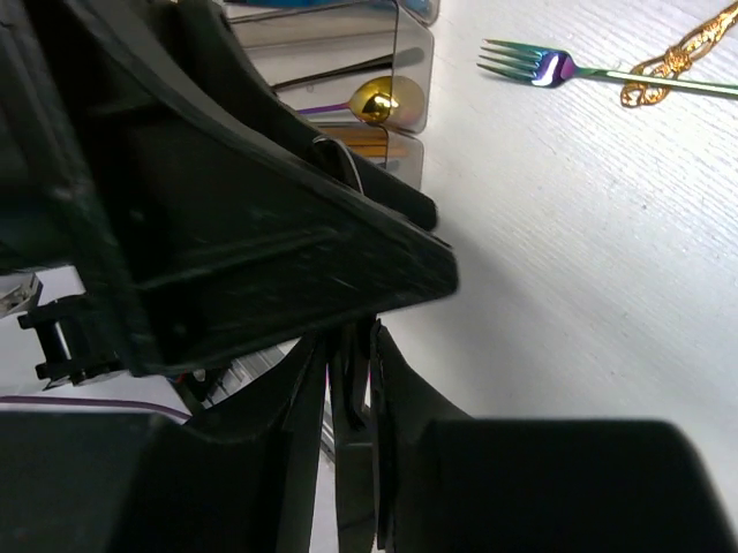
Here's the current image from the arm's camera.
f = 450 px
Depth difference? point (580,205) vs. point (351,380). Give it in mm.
153
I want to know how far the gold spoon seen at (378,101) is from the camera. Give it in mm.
337
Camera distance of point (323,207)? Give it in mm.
111
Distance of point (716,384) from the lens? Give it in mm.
274
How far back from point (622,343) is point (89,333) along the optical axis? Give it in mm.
115
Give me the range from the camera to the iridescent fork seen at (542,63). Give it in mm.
298
